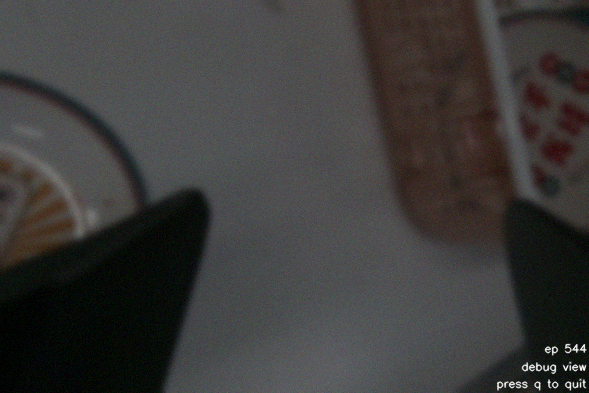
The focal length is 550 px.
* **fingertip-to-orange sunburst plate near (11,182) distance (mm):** 275
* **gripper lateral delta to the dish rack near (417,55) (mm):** 39 to the right
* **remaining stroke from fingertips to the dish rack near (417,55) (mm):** 261
